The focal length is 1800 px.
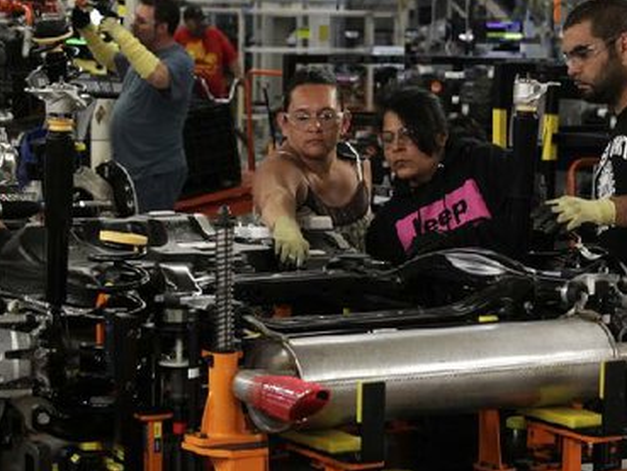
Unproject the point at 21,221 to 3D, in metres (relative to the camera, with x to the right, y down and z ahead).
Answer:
(-1.10, -0.05, 6.76)

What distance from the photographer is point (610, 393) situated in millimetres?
3994

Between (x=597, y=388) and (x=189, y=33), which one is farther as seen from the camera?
(x=189, y=33)

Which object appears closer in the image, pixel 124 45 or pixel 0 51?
pixel 0 51

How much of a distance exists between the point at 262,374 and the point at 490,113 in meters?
8.61

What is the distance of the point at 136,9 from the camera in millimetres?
9566

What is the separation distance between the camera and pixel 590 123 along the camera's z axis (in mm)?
10811

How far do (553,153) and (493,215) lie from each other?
375 cm

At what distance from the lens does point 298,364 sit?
11.9ft

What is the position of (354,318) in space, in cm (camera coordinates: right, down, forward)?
(9, 19, 402)

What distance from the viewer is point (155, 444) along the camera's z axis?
3.82 meters

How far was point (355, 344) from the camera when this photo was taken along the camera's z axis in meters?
3.74

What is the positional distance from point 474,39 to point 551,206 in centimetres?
1188

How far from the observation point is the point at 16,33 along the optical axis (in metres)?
7.24

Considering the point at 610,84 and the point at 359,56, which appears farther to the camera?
the point at 359,56

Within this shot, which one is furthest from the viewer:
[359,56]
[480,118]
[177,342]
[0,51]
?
[359,56]

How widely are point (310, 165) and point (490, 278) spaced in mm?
1297

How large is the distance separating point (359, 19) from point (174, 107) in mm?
15802

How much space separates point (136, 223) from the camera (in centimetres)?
467

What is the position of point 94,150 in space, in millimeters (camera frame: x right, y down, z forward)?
(-1263, -490, 10361)

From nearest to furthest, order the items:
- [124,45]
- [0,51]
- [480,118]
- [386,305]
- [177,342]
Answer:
[177,342]
[386,305]
[0,51]
[124,45]
[480,118]

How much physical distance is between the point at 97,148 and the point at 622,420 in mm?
6625

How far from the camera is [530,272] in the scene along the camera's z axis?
14.0ft
